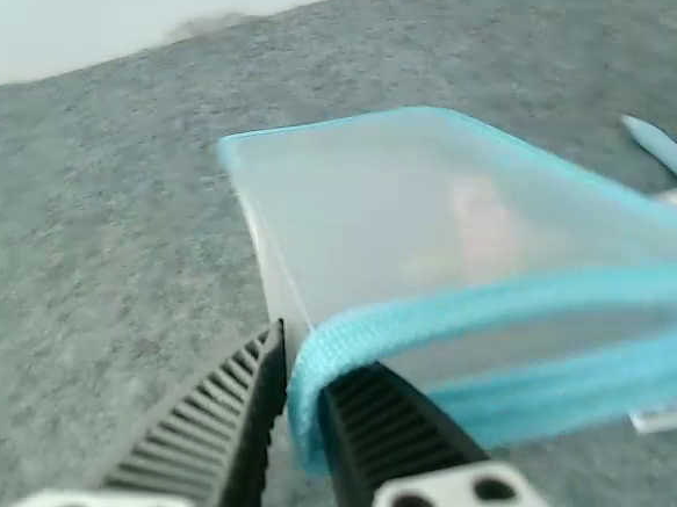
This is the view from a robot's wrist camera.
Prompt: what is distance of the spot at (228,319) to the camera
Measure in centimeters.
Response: 25.8 cm

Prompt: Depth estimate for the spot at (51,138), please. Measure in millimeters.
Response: 355 mm

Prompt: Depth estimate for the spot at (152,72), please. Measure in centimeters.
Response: 39.7 cm

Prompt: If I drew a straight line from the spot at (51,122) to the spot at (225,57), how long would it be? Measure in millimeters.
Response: 134 mm

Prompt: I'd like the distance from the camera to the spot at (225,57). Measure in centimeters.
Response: 40.7 cm

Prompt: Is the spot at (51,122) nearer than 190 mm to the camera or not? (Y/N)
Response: N

